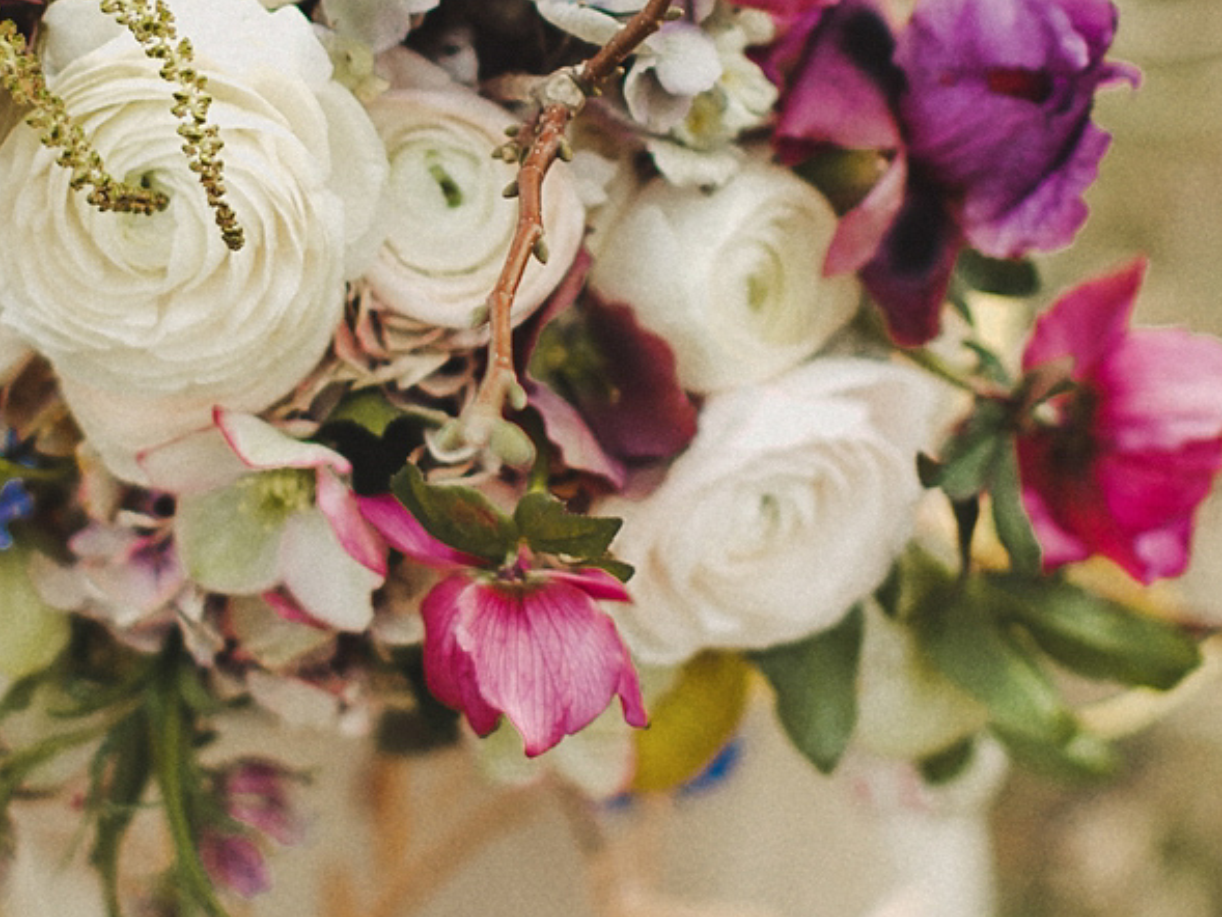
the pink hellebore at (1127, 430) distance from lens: 0.763m
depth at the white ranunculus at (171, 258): 0.661m
